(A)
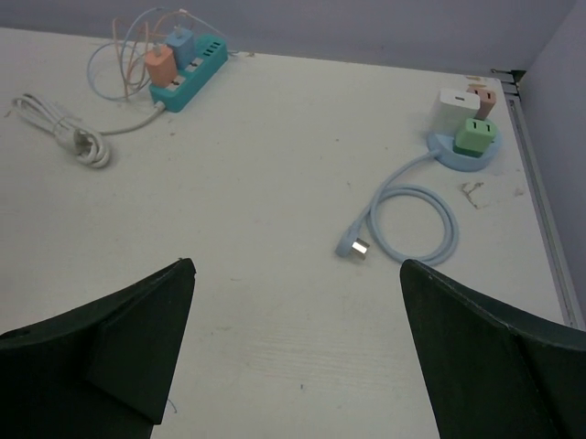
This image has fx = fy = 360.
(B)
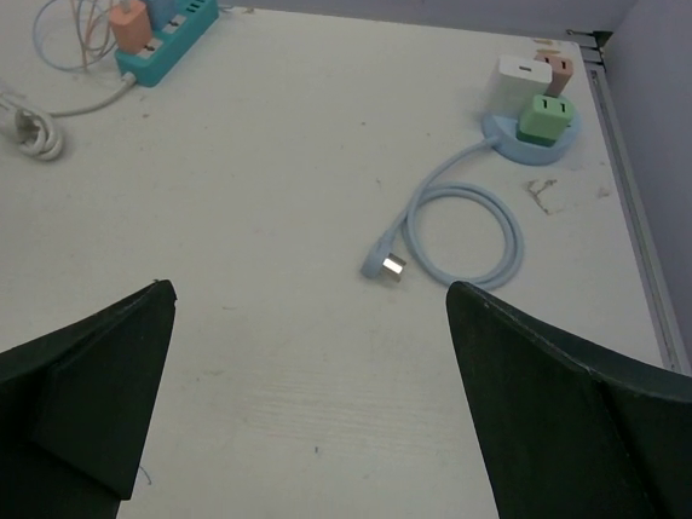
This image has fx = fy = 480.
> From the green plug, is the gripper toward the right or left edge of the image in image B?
left
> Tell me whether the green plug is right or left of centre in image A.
right
